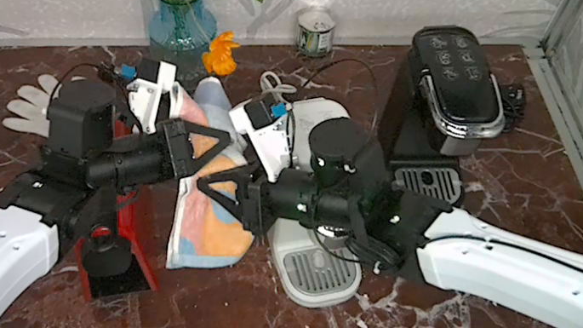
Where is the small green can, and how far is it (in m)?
(316, 31), 1.180 m
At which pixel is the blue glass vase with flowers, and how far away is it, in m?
(181, 25), 1.068 m
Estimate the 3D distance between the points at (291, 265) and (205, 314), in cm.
14.3
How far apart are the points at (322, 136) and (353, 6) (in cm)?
64.7
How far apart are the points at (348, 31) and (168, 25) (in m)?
0.397
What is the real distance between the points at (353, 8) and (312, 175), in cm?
61.5
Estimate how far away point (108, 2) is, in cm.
120.4
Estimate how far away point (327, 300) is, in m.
0.896
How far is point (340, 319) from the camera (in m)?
0.888
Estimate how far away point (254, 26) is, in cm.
125.0
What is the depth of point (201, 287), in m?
0.919
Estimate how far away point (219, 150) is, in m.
0.756
